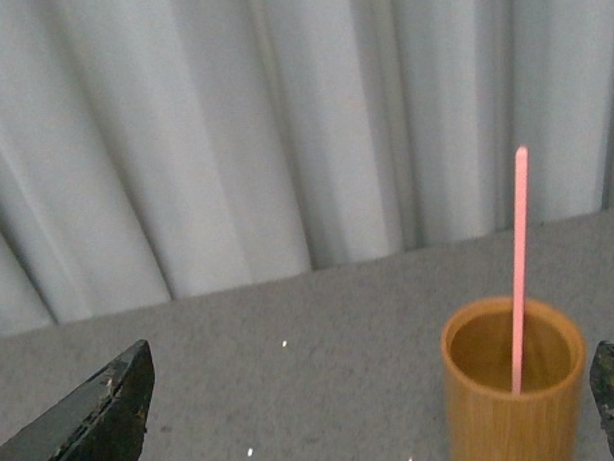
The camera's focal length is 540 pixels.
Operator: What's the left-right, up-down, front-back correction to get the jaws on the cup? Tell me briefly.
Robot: 4.0 inches right, 7.1 inches down and 5.0 inches forward, gripper frame.
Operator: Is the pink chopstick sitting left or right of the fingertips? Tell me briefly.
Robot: Right, judging by the image.
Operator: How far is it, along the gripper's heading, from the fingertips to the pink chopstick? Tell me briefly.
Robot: 9.1 inches more.
